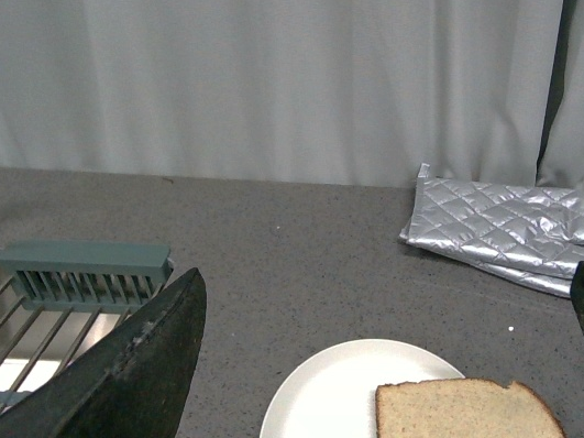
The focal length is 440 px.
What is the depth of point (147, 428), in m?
0.07
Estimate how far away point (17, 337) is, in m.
0.44
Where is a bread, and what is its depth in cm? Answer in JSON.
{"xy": [454, 416], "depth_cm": 33.8}
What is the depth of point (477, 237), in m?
0.51
